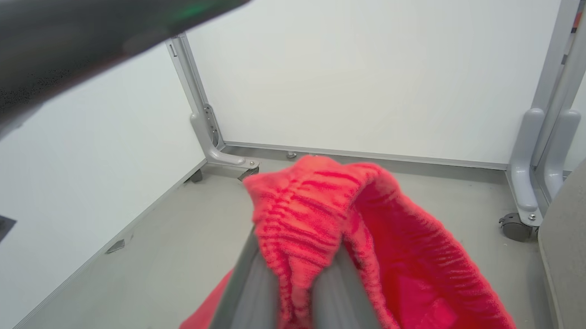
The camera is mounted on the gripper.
The distance from the camera to the surface at [484, 169] is 80.8cm.
Measured from the camera, the clothing near [312, 211] is 7.5cm away.
Ranking the surface at [284, 253] and the surface at [552, 65] by depth, the farther comes out as the surface at [552, 65].
The camera depth at the surface at [474, 184] is 77.2cm.
From the lens, the surface at [401, 169] is about 88.0cm away.
The distance from the camera to the surface at [210, 235] comes out to 77.7cm.
The straight-line distance between the surface at [474, 184] and the surface at [284, 253] is 86.8cm.
The direct distance between the clothing near [312, 211] and the surface at [210, 235] works out to 76.6cm.
